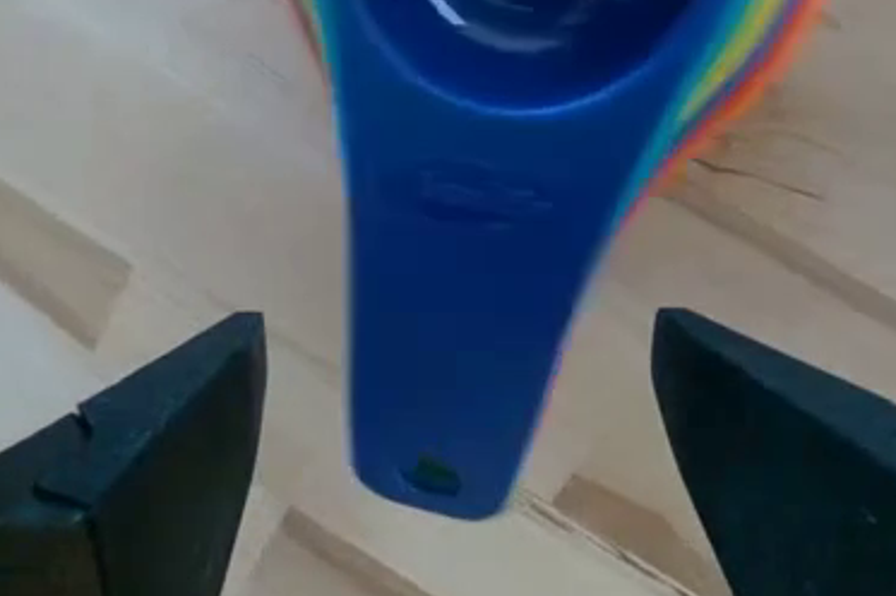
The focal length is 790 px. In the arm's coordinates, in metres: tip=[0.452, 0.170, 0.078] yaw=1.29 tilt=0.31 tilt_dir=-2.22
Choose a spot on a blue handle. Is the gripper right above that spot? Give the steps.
Blue handle: at (464, 328)
Where the gripper would land: (488, 314)
Error right in the image ≈ -0.005 m
Error up in the image ≈ -0.002 m
Image right, in the arm's axes = (cos(yaw), sin(yaw)) = (cos(1.29), sin(1.29)) = (0.277, 0.961)
Image up, in the arm's axes = (-sin(yaw), cos(yaw)) = (-0.961, 0.277)
Move = error right × image right + error up × image up = -0.005 × (0.277, 0.961) + (-0.002) × (-0.961, 0.277) = (0.001, -0.005) m
New position = tip + move = (0.452, 0.170) + (0.001, -0.005) = (0.453, 0.165) m
Length of the move = √(0.001² + (-0.005)²) = 0.005 m
Lined up (within 0.02 m)? 0.005 < 0.02, so yes
